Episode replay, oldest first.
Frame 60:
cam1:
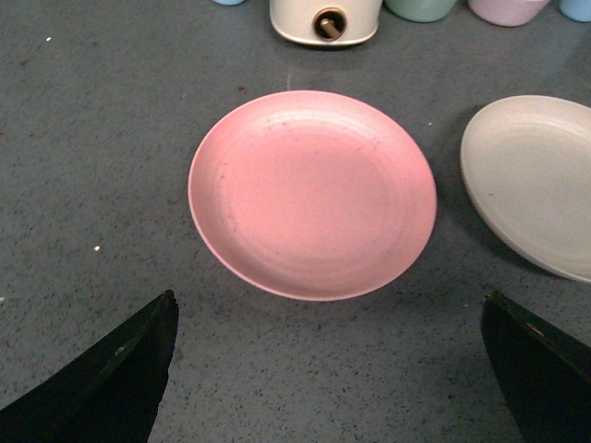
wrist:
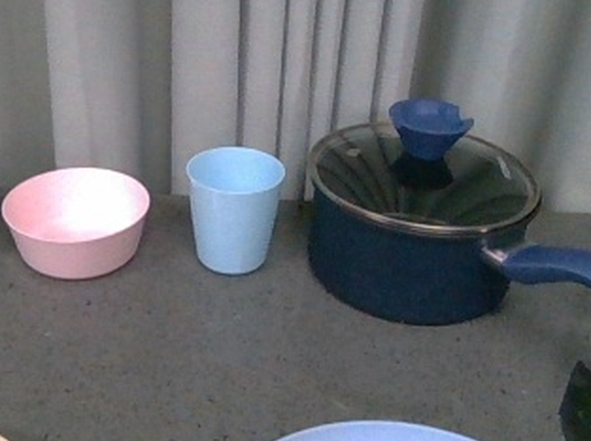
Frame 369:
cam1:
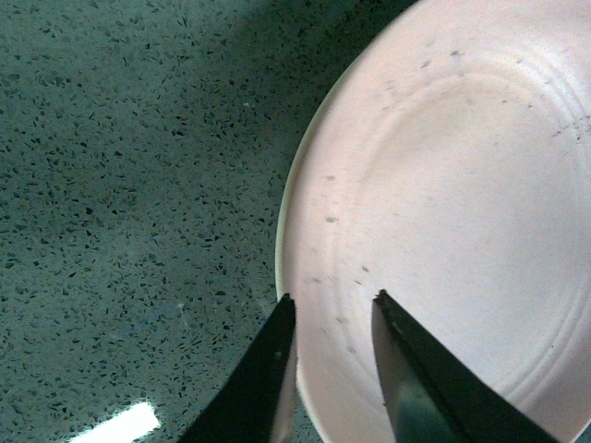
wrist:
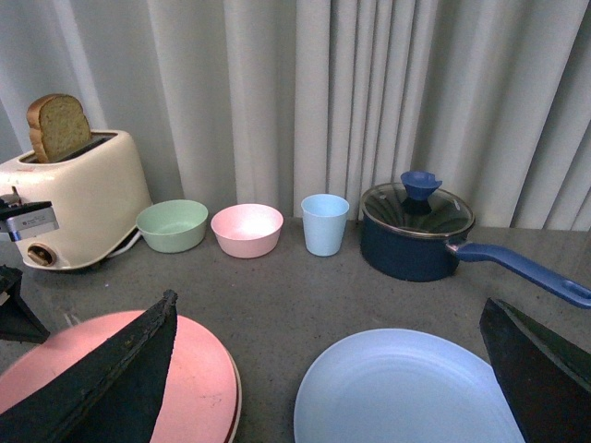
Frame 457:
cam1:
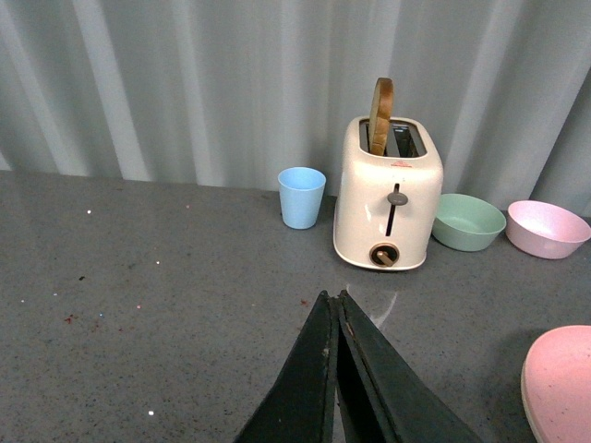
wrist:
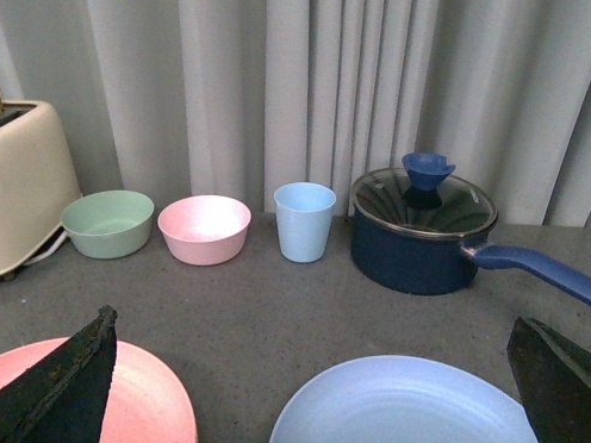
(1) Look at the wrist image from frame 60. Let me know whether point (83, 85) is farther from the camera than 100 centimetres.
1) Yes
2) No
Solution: 2
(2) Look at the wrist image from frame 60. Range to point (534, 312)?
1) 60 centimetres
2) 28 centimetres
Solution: 1
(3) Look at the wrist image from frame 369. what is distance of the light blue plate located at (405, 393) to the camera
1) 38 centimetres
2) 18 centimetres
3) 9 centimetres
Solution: 1
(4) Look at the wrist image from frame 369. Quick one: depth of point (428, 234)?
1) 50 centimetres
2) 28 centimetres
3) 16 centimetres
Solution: 1
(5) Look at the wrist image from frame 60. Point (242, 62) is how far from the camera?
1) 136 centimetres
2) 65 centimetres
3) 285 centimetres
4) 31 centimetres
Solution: 2
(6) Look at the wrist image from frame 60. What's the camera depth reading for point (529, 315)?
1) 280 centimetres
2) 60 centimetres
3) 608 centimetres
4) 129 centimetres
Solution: 2
